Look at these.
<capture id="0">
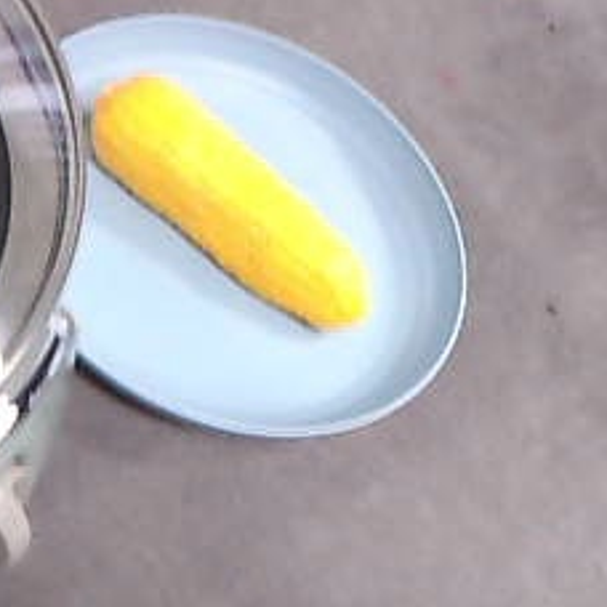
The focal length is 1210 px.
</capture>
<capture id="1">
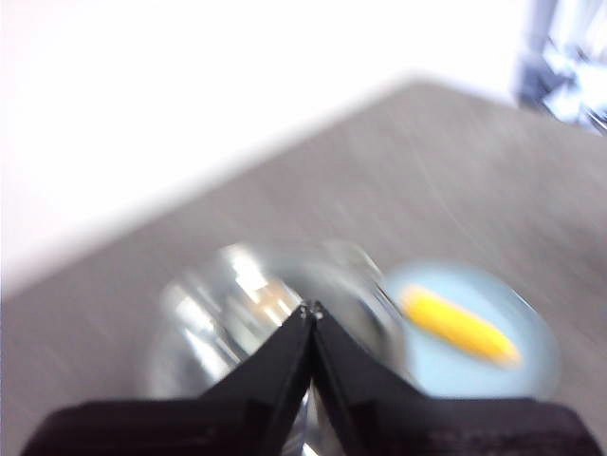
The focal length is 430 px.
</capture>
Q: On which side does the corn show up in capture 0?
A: left
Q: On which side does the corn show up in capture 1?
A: right
